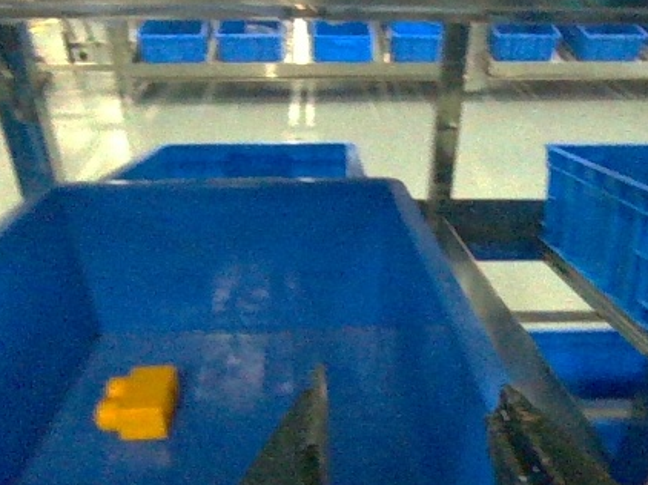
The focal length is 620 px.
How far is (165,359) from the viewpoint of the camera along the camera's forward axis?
626mm

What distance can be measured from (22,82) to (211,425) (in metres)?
0.66

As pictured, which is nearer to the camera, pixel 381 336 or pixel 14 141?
pixel 381 336

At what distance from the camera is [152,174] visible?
957 millimetres

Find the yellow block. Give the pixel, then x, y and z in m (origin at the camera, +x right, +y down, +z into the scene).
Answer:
(140,402), at (-0.151, 0.133, 0.513)

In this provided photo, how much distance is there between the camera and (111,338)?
2.166 feet

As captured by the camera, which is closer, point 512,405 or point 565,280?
point 512,405

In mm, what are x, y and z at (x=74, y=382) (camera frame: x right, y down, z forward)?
(-237, 134, 594)

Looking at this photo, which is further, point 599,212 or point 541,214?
point 541,214

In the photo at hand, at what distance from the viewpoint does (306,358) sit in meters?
0.62

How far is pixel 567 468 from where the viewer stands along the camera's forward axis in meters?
0.08

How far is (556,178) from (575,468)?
983 millimetres

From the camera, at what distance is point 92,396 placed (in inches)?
22.66

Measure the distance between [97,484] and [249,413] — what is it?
5.34 inches

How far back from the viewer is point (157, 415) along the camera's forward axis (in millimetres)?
509

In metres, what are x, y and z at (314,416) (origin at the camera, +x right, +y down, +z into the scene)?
(-0.001, 0.026, 0.091)

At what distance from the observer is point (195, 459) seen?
19.77 inches

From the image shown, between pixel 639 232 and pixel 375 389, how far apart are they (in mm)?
389
